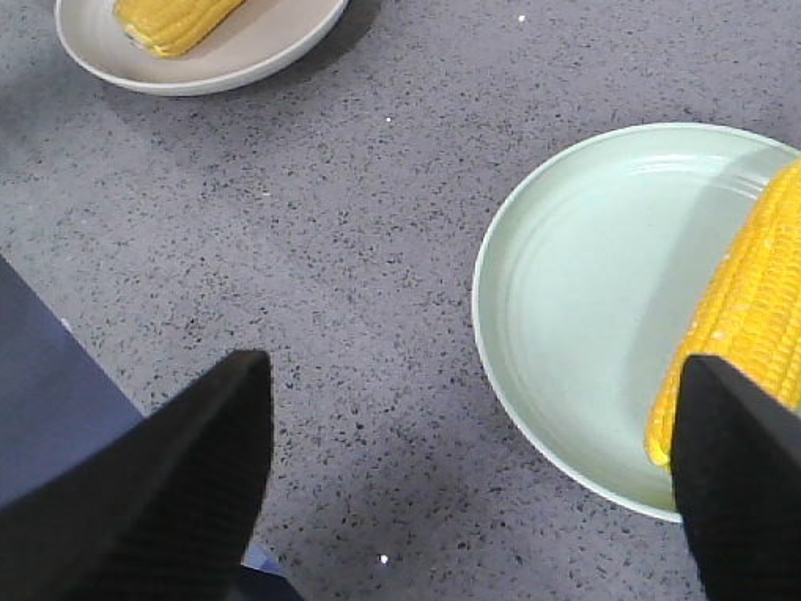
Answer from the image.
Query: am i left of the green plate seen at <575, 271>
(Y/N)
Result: Y
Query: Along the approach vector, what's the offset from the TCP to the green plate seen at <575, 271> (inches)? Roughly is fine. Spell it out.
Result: nine inches
